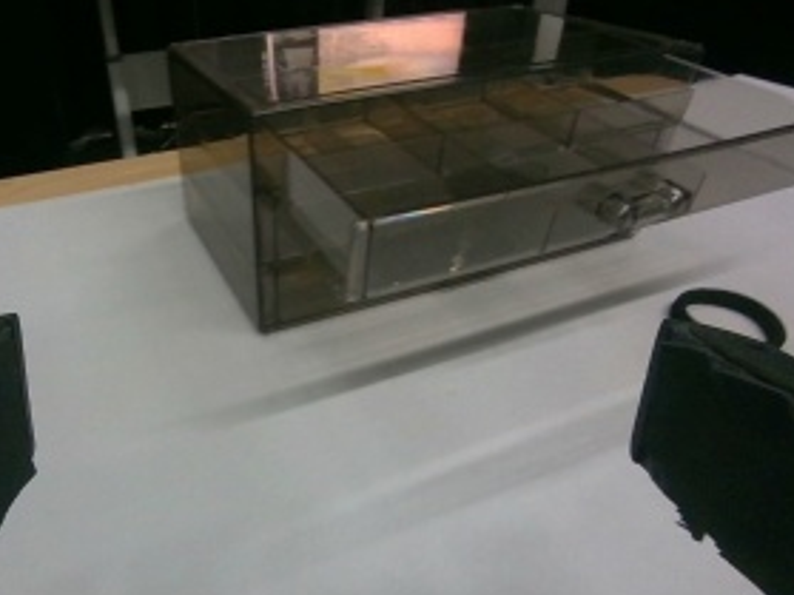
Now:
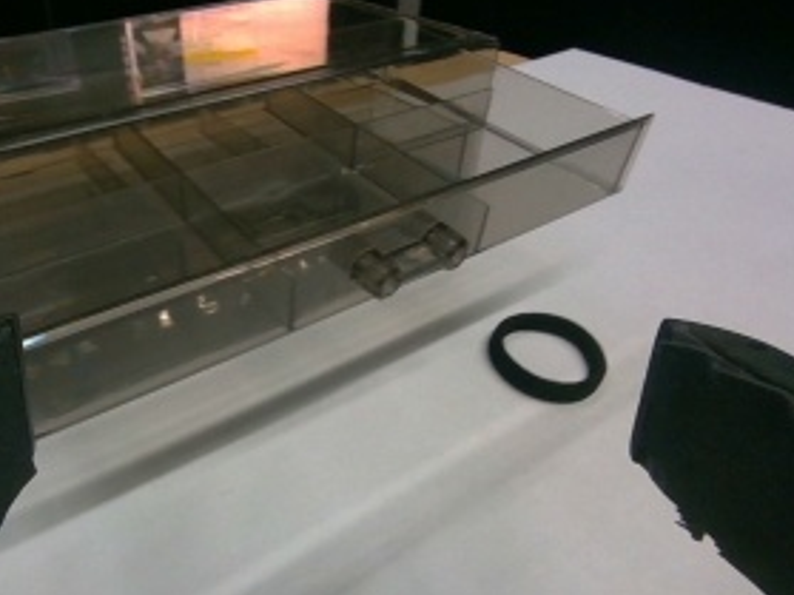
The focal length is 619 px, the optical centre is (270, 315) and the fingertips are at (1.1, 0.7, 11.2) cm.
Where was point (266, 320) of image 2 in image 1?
[528, 239]
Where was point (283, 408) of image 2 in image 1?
[489, 342]
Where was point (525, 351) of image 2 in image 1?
[705, 319]
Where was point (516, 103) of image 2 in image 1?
[716, 100]
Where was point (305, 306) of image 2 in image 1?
[557, 236]
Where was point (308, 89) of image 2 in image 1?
[531, 82]
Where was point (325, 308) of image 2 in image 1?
[571, 241]
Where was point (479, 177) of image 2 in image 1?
[700, 148]
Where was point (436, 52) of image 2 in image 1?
[641, 57]
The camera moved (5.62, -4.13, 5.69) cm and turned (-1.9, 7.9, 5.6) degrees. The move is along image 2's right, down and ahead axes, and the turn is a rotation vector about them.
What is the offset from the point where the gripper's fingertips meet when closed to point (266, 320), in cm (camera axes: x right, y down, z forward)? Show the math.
In image 1: (528, 239)
Lens distortion: small
With the camera's turn undone = (528, 239) rotated by (1.9, -7.9, -5.6) degrees = (425, 202)
Disparity in x = 425 − 266 = 159 px
Pixels from centre = 425 − 270 = 155 px
Depth = (focal length × move right − pixels from centre × move ahead) ÷ disparity = (619 × 5.62 − 155 × 5.69) ÷ 159 = (3478.78 − 881.95) ÷ 159 = 2596.83 ÷ 159 = 16.3 cm
Right of the camera = (x − centre x) × depth ÷ focal length = (266 − 270) × 16.3 ÷ 619 = -0.1 cm
Down from the camera = (y − centre y) × depth ÷ focal length = (320 − 315) × 16.3 ÷ 619 = 0.1 cm
Offset = (right, down, depth) − fingertips = (-0.1, 0.1, 16.3) − (1.1, 0.7, 11.2) = (-1.2, -0.6, 5.1) cm
Between the fingers? no
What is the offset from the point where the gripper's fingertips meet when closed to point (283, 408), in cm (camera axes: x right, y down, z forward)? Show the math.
In image 1: (489, 342)
Lens distortion: small
With the camera's turn undone = (489, 342) rotated by (1.9, -7.9, -5.6) degrees = (397, 304)
Disparity in x = 397 − 283 = 114 px
Pixels from centre = 397 − 270 = 127 px
Depth = (focal length × move right − pixels from centre × move ahead) ÷ disparity = (619 × 5.62 − 127 × 5.69) ÷ 114 = (3478.78 − 722.63) ÷ 114 = 2756.15 ÷ 114 = 24.2 cm
Right of the camera = (x − centre x) × depth ÷ focal length = (283 − 270) × 24.2 ÷ 619 = 0.5 cm
Down from the camera = (y − centre y) × depth ÷ focal length = (408 − 315) × 24.2 ÷ 619 = 3.6 cm
Offset = (right, down, depth) − fingertips = (0.5, 3.6, 24.2) − (1.1, 0.7, 11.2) = (-0.6, 2.9, 13.0) cm
Between the fingers? no
